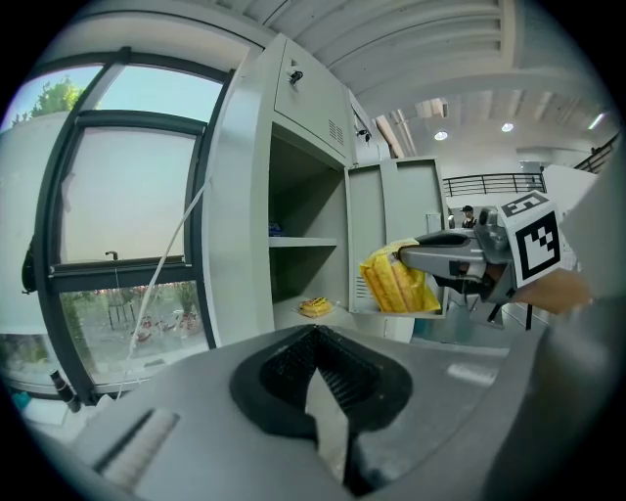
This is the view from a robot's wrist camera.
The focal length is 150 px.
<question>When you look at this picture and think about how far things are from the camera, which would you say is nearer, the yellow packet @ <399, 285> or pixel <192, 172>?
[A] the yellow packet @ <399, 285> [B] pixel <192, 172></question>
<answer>A</answer>
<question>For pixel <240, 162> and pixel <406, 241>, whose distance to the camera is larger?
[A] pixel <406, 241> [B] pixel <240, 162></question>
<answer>B</answer>
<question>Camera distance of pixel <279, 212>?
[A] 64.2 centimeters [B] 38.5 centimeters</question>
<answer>A</answer>
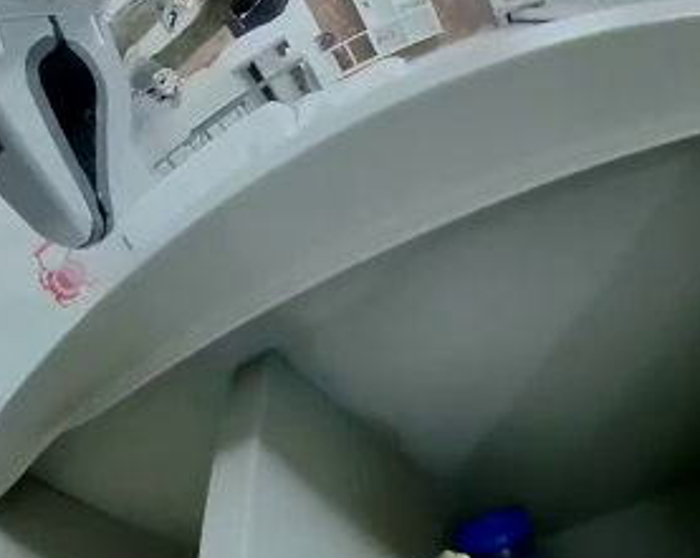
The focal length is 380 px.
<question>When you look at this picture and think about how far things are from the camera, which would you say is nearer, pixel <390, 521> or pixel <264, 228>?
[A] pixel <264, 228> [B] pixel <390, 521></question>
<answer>A</answer>
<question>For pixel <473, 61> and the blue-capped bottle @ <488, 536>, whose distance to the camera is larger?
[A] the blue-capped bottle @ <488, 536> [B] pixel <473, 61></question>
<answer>A</answer>
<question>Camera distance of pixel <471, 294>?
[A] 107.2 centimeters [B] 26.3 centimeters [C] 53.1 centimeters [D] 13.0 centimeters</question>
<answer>D</answer>
